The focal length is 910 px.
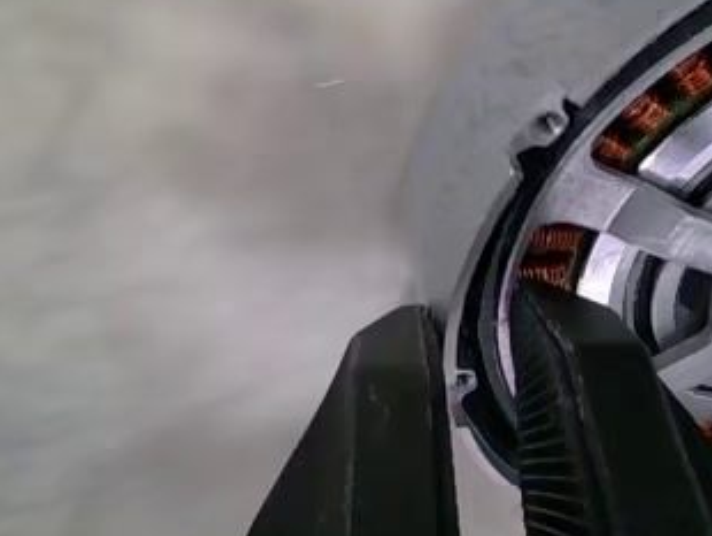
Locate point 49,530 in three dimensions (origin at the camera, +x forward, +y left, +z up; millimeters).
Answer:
(129, 44, -37)

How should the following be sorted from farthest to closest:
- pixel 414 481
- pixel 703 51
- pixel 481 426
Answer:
1. pixel 481 426
2. pixel 703 51
3. pixel 414 481

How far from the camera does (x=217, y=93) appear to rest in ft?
0.388

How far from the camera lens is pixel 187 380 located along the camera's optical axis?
12.9 cm

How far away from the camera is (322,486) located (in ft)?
0.217

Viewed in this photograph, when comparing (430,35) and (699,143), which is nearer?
(699,143)

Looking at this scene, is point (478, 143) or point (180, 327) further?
point (180, 327)

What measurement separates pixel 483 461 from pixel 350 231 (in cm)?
3.7

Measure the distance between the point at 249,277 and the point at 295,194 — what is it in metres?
0.013

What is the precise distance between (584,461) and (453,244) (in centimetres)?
3.2

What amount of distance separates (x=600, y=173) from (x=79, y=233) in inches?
2.68

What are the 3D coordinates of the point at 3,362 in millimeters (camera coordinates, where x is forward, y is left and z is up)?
(121, 47, -13)

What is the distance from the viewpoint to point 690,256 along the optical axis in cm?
9.7

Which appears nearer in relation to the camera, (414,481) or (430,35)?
(414,481)

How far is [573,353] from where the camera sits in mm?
77

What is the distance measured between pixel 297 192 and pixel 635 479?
71 millimetres

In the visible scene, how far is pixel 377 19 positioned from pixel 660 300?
0.052m

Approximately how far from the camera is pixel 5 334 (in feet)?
0.395

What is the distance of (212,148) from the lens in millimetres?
120

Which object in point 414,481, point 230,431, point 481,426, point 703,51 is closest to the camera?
point 414,481

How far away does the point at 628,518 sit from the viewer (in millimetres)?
62

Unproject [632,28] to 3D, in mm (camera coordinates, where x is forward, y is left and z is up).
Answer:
(79, -25, 21)

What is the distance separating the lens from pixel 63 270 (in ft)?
0.393
